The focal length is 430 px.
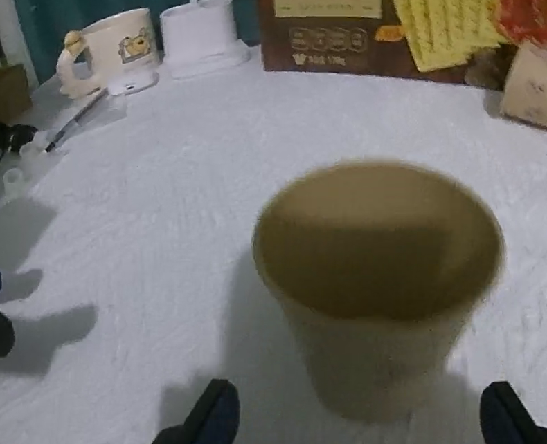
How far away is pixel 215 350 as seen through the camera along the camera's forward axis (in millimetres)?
196

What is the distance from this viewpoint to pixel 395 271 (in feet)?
0.535

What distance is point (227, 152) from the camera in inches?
13.09

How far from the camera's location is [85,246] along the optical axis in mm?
275

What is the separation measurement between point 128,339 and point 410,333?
0.164 meters

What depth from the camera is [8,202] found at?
346mm

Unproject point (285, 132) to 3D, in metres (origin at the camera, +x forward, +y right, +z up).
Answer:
(0.344, 0.008, 0.073)

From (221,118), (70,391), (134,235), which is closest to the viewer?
(70,391)

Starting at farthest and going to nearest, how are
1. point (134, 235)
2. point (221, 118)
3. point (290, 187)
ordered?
point (221, 118) → point (134, 235) → point (290, 187)

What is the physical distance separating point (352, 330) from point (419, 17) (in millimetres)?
360

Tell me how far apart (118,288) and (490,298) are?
0.208 m

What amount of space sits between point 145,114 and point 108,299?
245 millimetres

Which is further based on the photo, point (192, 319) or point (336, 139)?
point (336, 139)

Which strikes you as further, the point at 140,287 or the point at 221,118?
the point at 221,118

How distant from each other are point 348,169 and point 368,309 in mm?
70

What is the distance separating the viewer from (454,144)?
0.299 m

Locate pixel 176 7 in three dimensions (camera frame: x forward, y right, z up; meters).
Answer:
(0.496, -0.137, 0.279)

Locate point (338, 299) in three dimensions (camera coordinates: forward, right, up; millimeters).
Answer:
(177, 27, -33)

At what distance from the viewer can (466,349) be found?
0.172m

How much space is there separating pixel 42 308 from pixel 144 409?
111 millimetres

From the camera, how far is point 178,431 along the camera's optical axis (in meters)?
0.091

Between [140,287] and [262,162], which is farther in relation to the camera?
[262,162]

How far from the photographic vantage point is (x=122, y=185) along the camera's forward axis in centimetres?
32.5
